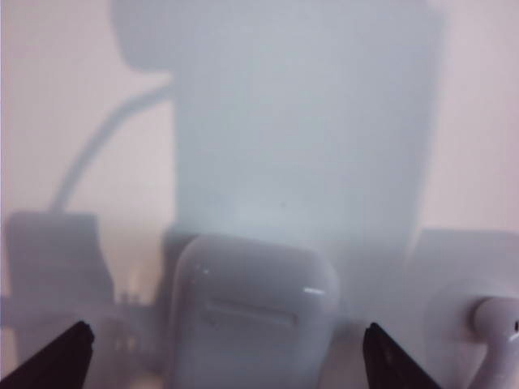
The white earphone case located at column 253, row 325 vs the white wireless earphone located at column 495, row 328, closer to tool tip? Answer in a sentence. The white earphone case is closer.
